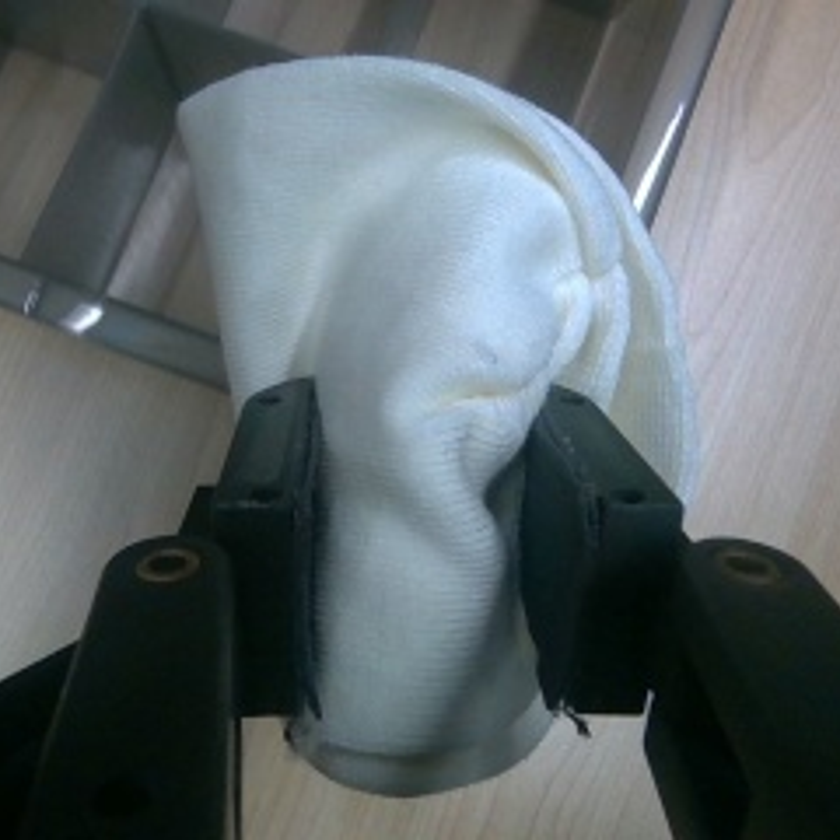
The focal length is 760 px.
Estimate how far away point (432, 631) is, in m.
0.089
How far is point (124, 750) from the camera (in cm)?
5.1
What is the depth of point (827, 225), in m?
0.228
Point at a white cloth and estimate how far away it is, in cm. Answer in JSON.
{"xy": [442, 278], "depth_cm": 9.0}
